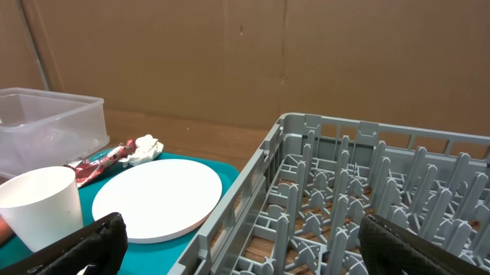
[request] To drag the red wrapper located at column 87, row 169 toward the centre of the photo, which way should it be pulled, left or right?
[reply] Right
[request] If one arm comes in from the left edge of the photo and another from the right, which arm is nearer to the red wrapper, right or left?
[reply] Left
